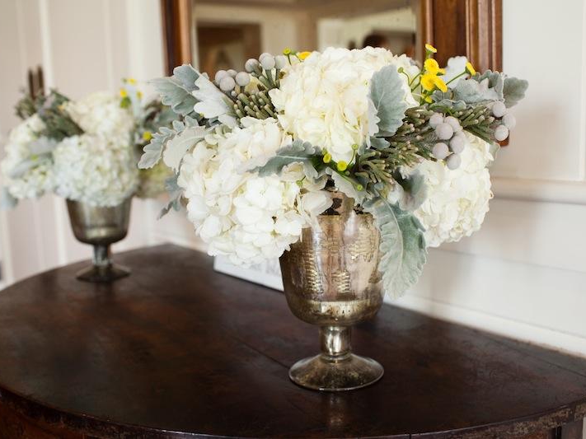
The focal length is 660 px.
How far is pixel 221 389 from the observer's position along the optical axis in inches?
40.3

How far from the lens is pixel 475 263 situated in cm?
129

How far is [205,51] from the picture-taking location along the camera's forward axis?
6.41ft

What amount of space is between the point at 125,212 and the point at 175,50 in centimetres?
55

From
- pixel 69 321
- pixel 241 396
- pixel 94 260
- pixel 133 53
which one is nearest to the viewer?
pixel 241 396

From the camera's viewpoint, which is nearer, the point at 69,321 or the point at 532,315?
the point at 532,315

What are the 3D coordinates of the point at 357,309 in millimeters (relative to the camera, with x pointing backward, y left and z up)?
(-981, -96, -134)

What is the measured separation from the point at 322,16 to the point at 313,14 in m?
0.04

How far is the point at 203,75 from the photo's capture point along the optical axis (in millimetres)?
910

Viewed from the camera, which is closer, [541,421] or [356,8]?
[541,421]

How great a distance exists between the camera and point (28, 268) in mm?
3691

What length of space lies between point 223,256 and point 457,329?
565 mm

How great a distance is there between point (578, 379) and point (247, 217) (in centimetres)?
58

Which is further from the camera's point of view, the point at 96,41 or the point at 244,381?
the point at 96,41

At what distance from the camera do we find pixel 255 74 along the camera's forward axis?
3.02 ft

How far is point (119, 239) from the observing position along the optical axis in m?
1.87

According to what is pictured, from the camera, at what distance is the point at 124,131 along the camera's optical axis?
1.67 meters

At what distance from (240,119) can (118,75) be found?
1.70m

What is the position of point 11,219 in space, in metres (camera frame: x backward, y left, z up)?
(-3.85, 1.65, 0.00)

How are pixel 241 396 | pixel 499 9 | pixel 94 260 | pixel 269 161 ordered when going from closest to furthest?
1. pixel 269 161
2. pixel 241 396
3. pixel 499 9
4. pixel 94 260

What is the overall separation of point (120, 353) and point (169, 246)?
1003 millimetres

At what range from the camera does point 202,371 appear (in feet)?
3.62

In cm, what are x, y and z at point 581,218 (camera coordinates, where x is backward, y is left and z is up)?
(-109, -48, 0)
